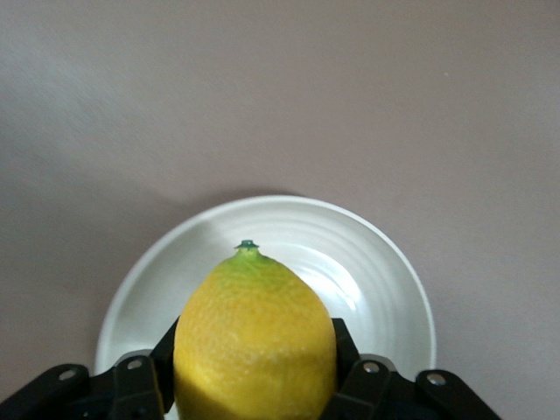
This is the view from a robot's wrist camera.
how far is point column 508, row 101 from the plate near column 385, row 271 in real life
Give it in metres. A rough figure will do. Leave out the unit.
0.15
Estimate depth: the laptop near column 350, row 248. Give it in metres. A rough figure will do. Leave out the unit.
not in view
